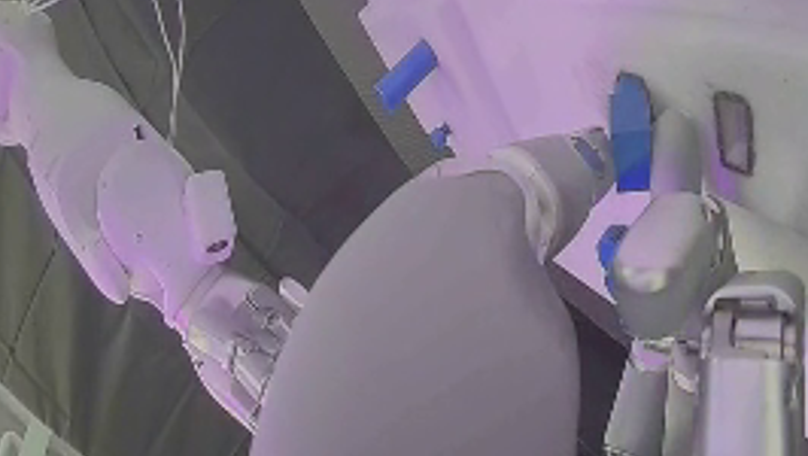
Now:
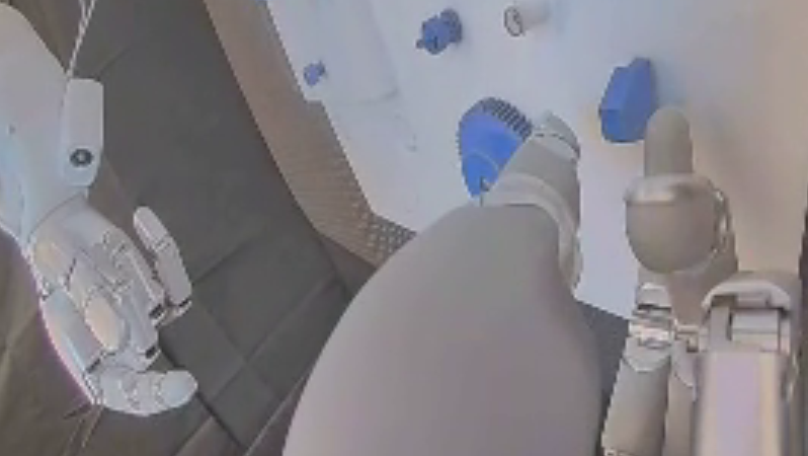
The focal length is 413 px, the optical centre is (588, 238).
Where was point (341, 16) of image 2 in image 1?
[470, 108]
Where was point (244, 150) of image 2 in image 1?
[339, 95]
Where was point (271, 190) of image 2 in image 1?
[369, 128]
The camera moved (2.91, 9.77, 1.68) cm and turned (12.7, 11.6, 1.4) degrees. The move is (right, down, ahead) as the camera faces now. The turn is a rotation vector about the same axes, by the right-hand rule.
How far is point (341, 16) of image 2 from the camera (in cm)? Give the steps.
Same point in image 1: (470, 108)
Lens distortion: too large to triangulate
Estimated depth ≈ 20.7 cm
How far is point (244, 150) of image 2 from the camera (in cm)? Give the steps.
Same point in image 1: (339, 95)
Lens distortion: too large to triangulate
Estimated depth ≈ 85.3 cm
